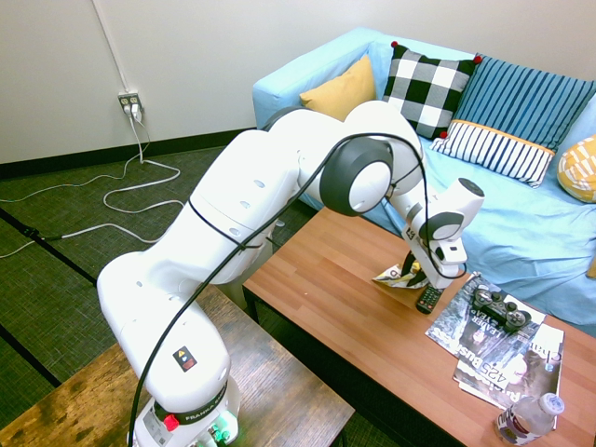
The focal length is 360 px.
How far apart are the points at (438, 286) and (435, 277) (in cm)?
2.1
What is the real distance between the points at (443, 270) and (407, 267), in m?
0.165
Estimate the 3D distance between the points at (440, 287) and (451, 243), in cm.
11.1
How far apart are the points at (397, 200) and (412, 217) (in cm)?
5.6
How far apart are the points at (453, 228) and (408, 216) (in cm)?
9.6
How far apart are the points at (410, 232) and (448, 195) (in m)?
0.225
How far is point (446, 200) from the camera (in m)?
0.766
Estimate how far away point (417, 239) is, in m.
0.950
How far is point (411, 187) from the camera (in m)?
0.596
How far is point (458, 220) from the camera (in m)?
0.766
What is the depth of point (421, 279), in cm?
95.3
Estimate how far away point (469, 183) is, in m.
0.785
